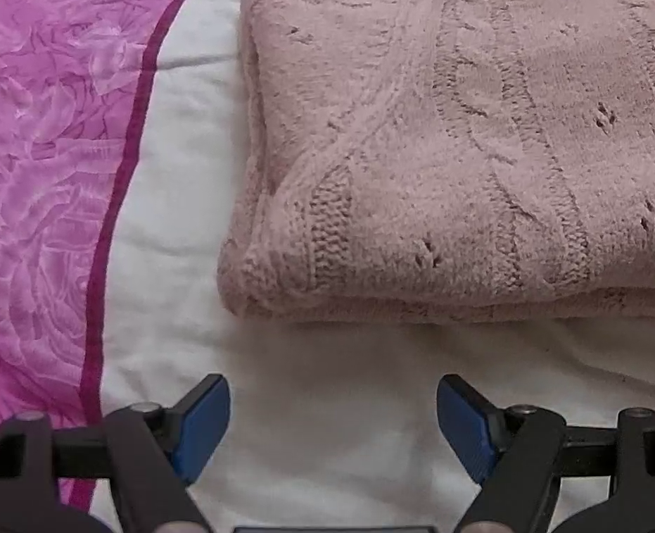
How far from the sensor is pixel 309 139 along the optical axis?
0.144 metres

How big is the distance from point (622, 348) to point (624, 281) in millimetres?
56

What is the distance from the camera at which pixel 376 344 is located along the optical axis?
18.7 centimetres

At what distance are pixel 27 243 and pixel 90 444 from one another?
145 mm

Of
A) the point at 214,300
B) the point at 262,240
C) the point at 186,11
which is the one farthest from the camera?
the point at 186,11

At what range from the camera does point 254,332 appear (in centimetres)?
18.9

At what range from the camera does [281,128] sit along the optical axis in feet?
0.491

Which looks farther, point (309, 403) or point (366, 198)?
point (309, 403)

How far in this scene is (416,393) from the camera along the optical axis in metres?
0.179

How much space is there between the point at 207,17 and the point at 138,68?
52 millimetres

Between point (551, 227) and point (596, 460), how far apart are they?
0.074m

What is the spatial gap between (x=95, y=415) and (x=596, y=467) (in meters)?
0.168

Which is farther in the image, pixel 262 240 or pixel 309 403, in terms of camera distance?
pixel 309 403

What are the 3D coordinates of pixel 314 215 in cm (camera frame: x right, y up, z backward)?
(-0.3, 1.3, -12.8)

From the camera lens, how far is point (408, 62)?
17.7 cm

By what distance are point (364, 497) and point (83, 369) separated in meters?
0.115

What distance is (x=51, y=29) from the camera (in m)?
0.272

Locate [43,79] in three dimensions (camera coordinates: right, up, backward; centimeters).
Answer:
(-15.8, 10.3, -24.7)

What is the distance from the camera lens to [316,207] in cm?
12.9

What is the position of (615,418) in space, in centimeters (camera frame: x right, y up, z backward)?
(11.1, -5.9, -17.4)

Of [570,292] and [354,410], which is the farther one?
[354,410]

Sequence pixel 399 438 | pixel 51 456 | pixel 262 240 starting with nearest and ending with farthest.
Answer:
pixel 51 456 → pixel 262 240 → pixel 399 438

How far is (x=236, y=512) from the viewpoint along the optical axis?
6.42 inches
